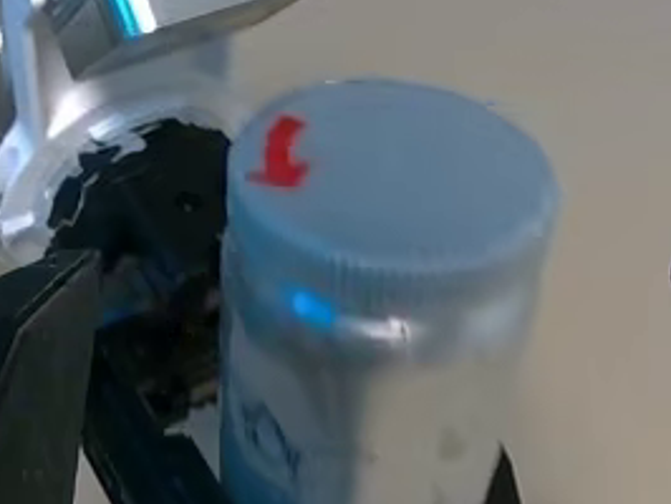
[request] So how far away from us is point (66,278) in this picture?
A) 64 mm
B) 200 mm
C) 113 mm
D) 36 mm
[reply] C)
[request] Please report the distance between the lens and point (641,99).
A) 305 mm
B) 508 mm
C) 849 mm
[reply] B)
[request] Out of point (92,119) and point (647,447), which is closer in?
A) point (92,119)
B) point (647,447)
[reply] A)
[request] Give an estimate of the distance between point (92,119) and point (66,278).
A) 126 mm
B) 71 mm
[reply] A)
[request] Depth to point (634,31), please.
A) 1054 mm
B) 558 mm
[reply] B)
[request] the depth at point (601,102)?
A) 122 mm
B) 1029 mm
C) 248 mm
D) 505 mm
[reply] D)
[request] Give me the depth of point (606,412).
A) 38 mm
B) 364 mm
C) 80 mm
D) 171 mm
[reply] B)
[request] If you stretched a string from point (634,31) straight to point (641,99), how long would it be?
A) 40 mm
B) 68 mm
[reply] B)
